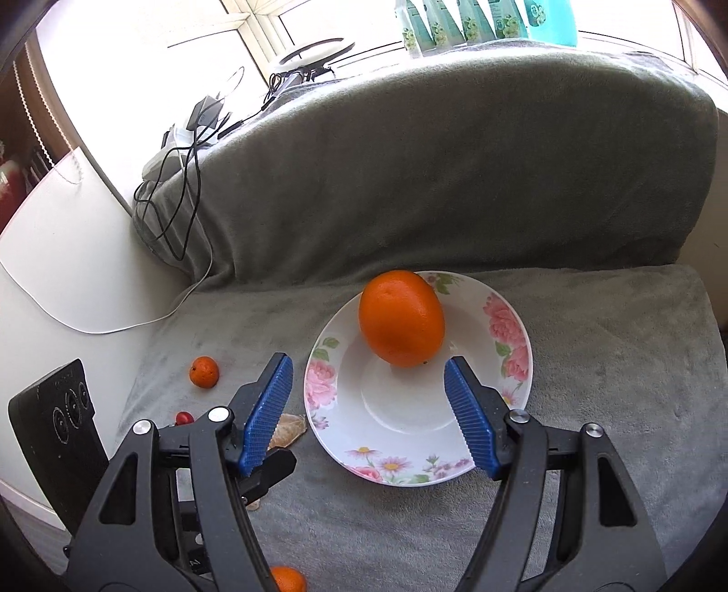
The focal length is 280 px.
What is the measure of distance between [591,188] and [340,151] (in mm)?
226

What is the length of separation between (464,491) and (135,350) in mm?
566

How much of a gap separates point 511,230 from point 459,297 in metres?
0.09

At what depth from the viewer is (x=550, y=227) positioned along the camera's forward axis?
21.8 cm

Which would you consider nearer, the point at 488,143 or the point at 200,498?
the point at 200,498

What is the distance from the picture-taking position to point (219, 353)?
1.080 ft

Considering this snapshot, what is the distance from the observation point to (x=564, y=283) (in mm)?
217

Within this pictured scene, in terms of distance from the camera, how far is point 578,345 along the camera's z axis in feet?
0.58

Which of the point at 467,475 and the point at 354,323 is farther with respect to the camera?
the point at 354,323

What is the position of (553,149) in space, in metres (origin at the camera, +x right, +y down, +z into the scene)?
(0.147, -0.108, 0.164)

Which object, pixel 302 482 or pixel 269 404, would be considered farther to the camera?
pixel 302 482

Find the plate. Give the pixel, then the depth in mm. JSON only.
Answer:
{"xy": [511, 364], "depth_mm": 177}

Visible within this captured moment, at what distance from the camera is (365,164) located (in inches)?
9.05

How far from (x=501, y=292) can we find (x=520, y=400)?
117 mm

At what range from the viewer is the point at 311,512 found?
0.564 feet

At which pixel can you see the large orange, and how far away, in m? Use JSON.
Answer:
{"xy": [401, 317], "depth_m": 0.196}

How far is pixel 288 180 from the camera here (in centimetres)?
26.1

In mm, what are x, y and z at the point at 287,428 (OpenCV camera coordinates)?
(-70, 126, 222)

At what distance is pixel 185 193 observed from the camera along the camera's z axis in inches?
12.02
